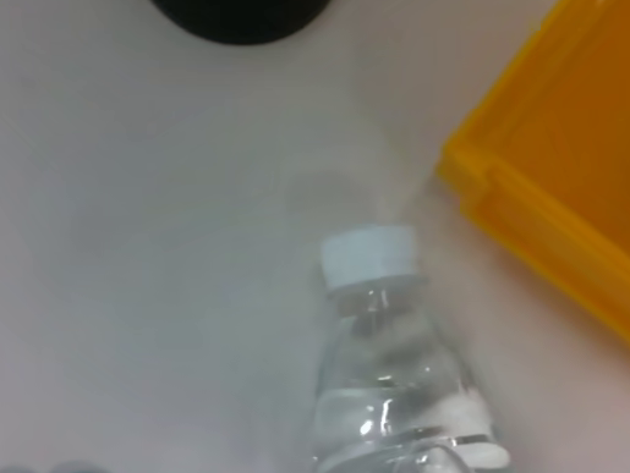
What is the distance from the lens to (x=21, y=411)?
0.810 ft

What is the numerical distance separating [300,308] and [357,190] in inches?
1.91

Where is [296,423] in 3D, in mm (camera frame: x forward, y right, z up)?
(254, -6, -64)

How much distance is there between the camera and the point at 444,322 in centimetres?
26.5

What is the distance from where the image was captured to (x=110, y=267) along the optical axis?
0.26 metres

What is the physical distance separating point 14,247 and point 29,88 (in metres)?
0.06

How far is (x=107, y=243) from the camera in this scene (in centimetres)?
26.0

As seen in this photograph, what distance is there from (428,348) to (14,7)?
0.19 metres

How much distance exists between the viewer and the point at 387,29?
0.28 meters

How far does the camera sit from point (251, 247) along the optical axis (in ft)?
0.87

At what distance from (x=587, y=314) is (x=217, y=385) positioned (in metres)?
0.14

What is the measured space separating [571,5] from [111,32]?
0.525ft

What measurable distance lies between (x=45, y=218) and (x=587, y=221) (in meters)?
0.20

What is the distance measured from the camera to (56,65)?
0.27 m

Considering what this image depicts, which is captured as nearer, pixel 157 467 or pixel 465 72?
pixel 157 467

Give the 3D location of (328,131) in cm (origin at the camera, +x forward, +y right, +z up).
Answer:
(27.5, 0.5, 3.9)

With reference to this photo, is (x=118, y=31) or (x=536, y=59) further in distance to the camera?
(x=118, y=31)

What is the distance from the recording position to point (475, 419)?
0.693 feet

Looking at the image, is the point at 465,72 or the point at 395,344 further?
the point at 465,72

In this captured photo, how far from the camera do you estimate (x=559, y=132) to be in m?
0.28

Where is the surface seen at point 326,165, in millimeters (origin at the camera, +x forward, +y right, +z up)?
(272, 4, 26)
